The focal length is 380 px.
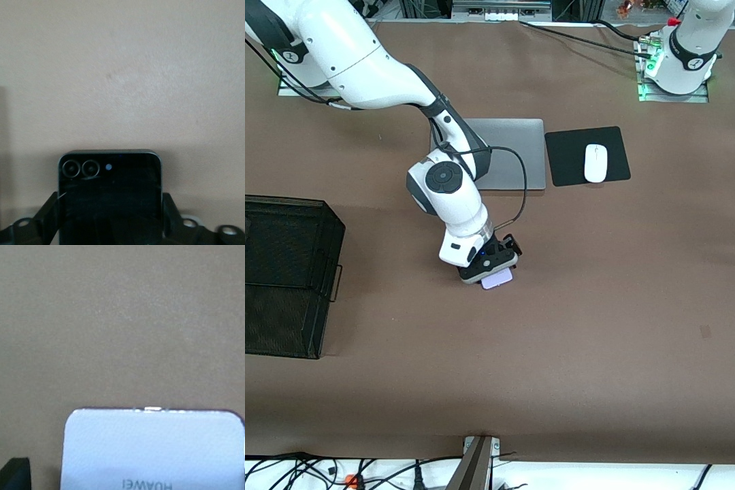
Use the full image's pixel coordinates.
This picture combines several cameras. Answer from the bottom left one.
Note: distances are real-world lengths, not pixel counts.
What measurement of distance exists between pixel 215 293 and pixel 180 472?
8.0 cm

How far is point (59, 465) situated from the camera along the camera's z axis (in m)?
0.178

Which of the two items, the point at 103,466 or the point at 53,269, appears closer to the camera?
the point at 103,466

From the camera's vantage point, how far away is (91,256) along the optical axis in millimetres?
188

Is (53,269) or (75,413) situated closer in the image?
(75,413)

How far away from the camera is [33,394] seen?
0.186 meters

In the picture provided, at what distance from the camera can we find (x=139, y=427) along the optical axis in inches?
6.31

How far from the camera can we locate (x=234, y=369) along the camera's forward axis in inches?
6.36

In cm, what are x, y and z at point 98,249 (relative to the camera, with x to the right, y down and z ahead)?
(-1.2, -6.0, 18.8)

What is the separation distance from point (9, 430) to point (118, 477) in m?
0.060

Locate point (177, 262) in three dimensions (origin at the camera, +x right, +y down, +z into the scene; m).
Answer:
(0.026, -0.050, 0.175)

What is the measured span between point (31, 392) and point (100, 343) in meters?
0.040

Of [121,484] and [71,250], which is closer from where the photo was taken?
[121,484]

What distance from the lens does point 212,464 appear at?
15.0 centimetres

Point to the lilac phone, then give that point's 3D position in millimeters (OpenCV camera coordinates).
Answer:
[154,488], at (13, 48, 154)

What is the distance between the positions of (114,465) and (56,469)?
32 millimetres

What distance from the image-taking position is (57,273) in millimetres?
192

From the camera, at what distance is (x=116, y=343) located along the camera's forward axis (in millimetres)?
178
